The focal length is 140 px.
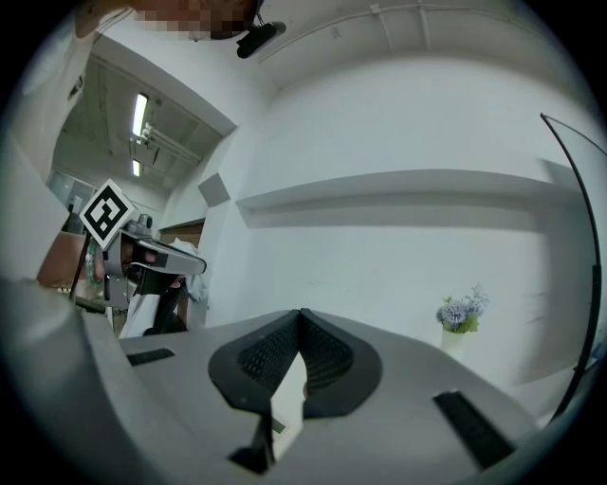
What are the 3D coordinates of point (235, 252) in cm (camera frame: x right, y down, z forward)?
(-46.8, 8.3, 91.9)

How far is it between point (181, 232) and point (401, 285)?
9.552 feet

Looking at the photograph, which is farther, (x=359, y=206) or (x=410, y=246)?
(x=359, y=206)

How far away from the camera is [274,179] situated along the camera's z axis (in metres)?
0.74

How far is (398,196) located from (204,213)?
1622 mm

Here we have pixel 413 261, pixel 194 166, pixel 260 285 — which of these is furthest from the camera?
pixel 194 166

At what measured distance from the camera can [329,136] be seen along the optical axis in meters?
0.62

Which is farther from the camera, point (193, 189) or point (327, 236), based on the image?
point (193, 189)

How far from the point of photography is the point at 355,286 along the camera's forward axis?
1.820 feet

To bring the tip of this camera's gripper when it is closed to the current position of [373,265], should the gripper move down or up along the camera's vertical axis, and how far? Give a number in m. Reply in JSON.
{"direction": "down", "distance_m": 0.050}

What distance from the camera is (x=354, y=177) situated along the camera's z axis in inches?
20.25

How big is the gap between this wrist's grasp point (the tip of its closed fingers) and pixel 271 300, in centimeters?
72.4

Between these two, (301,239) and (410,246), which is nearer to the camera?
(410,246)

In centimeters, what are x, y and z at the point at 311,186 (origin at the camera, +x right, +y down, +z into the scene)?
(3.3, -24.6, 62.6)

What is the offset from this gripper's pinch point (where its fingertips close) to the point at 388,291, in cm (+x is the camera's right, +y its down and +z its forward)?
(32.8, 14.2, 37.8)

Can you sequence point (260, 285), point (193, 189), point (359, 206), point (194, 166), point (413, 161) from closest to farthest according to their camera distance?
point (413, 161) → point (359, 206) → point (260, 285) → point (193, 189) → point (194, 166)

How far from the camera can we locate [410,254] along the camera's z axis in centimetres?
47.4

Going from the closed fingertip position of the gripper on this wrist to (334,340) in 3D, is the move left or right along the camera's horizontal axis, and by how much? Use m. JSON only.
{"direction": "right", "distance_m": 0.024}

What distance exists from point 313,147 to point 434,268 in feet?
2.50

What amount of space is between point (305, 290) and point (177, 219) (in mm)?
2621

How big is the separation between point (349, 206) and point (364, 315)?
48.1cm

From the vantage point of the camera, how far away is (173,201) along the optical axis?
2866 mm

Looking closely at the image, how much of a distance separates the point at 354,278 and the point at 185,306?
177.9 centimetres

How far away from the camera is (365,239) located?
0.58 m

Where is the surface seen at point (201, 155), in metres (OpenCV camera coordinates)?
(-2.099, -1.730, 2.304)

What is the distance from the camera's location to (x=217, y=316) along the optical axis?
791 millimetres

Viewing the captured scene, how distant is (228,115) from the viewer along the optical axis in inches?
33.64
